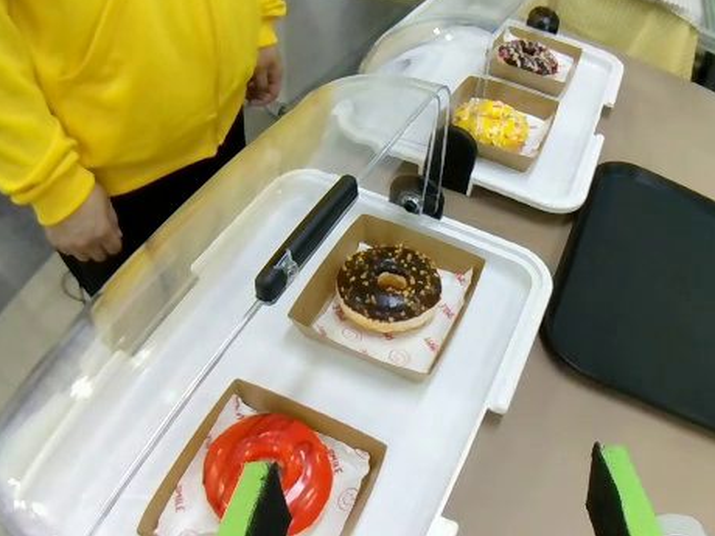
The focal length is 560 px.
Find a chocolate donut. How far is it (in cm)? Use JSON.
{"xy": [387, 281], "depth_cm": 49.9}
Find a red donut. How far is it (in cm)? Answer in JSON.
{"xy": [274, 437], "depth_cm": 38.6}
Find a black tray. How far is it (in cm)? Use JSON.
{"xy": [661, 311], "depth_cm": 54.0}
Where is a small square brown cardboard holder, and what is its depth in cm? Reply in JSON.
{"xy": [266, 401], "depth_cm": 41.6}
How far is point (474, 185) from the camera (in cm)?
63.5
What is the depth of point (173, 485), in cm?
37.1
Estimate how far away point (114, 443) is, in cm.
27.2
